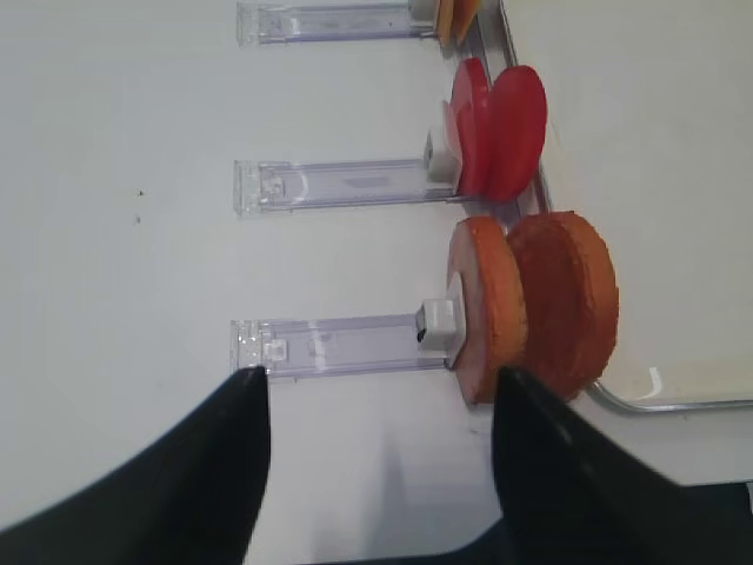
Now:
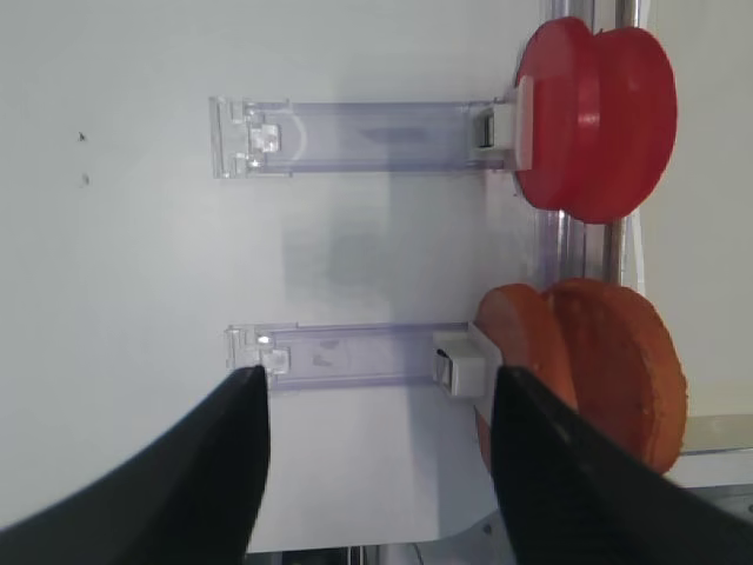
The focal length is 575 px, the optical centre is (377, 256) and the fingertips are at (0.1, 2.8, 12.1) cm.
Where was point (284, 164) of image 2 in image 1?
[286, 202]
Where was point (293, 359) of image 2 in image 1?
[291, 351]
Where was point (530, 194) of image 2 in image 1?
[462, 186]
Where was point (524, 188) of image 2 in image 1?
[460, 186]
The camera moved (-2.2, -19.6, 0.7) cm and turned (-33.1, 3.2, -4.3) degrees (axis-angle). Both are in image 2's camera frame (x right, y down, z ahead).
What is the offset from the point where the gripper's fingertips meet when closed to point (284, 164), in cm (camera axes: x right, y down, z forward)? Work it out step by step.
In image 1: (286, 202)
Lens distortion: small
Corrected for the turn = (286, 202) rotated by (33.1, -3.2, 4.3) degrees = (242, -216)
Disparity in y = -216 − 164 = -380 px
Pixels from centre = -216 − 256 = -472 px
Depth = (focal length × move down − pixels from centre × move ahead) ÷ disparity = (575 × (-19.6) − (-472) × 0.7) ÷ (-380) = (-11270 − (-330.4)) ÷ (-380) = -10939.6 ÷ (-380) = 28.8 cm
Right of the camera = (x − centre x) × depth ÷ focal length = (284 − 377) × 28.8 ÷ 575 = -4.7 cm
Down from the camera = (y − centre y) × depth ÷ focal length = (164 − 256) × 28.8 ÷ 575 = -4.6 cm
From the fingertips = (right, down, depth) − fingertips = (-4.7, -4.6, 28.8) − (0.1, 2.8, 12.1) = (-4.8, -7.4, 16.7) cm
Is that point where the fingertips would close? no
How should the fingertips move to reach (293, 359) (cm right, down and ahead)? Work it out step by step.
In image 1: (291, 351)
Lens distortion: small
Corrected for the turn = (291, 351) rotated by (33.1, -3.2, 4.3) degrees = (255, -6)
Disparity in y = -6 − 359 = -365 px
Pixels from centre = -6 − 256 = -262 px
Depth = (focal length × move down − pixels from centre × move ahead) ÷ disparity = (575 × (-19.6) − (-262) × 0.7) ÷ (-365) = (-11270 − (-183.4)) ÷ (-365) = -11086.6 ÷ (-365) = 30.4 cm
Right of the camera = (x − centre x) × depth ÷ focal length = (293 − 377) × 30.4 ÷ 575 = -4.4 cm
Down from the camera = (y − centre y) × depth ÷ focal length = (359 − 256) × 30.4 ÷ 575 = 5.4 cm
From the fingertips = (right, down, depth) − fingertips = (-4.4, 5.4, 30.4) − (0.1, 2.8, 12.1) = (-4.5, 2.6, 18.3) cm
Is that point where the fingertips would close? no
